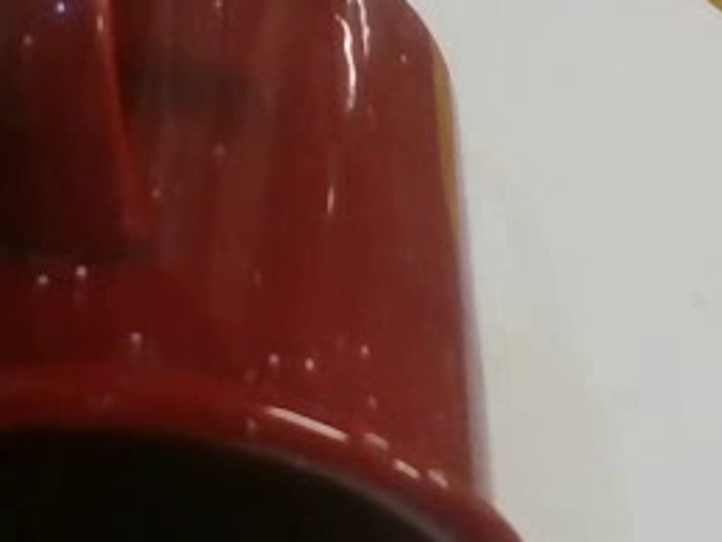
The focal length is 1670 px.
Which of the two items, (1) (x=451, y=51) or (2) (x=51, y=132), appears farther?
(1) (x=451, y=51)

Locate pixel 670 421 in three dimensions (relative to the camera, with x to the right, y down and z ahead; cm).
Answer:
(6.5, 3.2, 36.7)

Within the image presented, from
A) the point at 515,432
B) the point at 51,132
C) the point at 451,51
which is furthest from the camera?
the point at 451,51

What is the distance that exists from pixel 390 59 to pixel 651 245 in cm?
20.4

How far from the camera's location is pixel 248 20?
0.19 m

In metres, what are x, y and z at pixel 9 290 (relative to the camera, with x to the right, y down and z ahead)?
(-0.033, 0.002, 0.156)

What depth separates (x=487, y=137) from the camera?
38.9cm

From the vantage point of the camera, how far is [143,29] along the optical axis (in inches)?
6.93

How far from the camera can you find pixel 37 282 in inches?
6.17

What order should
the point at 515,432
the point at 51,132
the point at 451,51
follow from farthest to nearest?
the point at 451,51
the point at 515,432
the point at 51,132

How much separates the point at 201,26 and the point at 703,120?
0.882 ft

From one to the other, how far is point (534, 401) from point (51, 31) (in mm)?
217

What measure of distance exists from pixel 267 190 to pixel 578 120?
0.804 ft

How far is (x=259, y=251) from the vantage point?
0.544ft

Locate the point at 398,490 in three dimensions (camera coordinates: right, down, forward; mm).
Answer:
(3, 20, 159)

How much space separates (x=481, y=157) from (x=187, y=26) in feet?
0.69

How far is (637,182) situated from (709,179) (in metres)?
0.02

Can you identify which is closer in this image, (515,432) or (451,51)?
(515,432)

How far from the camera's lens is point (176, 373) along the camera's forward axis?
0.15 metres

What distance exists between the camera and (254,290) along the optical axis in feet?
0.53

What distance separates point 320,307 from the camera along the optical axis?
0.17m

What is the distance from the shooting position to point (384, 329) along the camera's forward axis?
0.17 m
